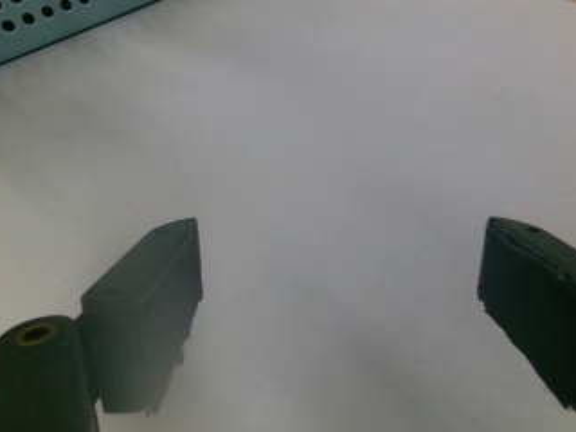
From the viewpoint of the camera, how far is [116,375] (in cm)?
6.8

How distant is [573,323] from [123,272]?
0.082 m

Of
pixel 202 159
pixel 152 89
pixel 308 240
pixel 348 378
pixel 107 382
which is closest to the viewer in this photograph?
pixel 107 382

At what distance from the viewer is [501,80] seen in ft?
0.807

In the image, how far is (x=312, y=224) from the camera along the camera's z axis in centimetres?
19.0

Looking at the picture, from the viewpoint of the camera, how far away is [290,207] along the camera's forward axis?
197 mm

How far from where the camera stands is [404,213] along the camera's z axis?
0.618 ft

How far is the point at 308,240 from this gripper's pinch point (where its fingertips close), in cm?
7.2

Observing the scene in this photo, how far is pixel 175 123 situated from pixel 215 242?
0.099 meters

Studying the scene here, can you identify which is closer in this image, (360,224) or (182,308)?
(182,308)

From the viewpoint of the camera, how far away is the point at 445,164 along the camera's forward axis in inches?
8.09

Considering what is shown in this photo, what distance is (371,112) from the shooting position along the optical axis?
0.238 metres

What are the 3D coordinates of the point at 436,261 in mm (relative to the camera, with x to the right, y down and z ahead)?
(66, 20, 170)

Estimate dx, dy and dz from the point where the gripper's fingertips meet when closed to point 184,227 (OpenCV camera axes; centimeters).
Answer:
(-3.8, -0.4, -1.9)

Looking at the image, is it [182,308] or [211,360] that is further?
[211,360]

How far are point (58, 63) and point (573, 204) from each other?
35.6 centimetres

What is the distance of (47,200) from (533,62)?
12.32 inches

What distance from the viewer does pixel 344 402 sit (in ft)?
0.458

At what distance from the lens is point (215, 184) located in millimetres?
212

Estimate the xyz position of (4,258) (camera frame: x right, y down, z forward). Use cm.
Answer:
(-13.8, 2.1, 19.5)

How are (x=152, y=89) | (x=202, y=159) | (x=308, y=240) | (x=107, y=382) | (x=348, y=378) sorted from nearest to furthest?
(x=107, y=382) → (x=348, y=378) → (x=308, y=240) → (x=202, y=159) → (x=152, y=89)

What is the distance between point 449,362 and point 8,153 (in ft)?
0.883

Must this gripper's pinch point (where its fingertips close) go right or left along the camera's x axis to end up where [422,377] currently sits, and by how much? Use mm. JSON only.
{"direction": "right", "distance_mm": 36}

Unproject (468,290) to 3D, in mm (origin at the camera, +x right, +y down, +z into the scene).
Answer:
(76, 31, 160)

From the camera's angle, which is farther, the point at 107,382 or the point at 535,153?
the point at 535,153

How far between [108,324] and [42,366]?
0.42 inches

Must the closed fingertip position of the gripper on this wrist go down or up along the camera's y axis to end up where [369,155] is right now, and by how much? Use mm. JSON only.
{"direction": "up", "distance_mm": 40}
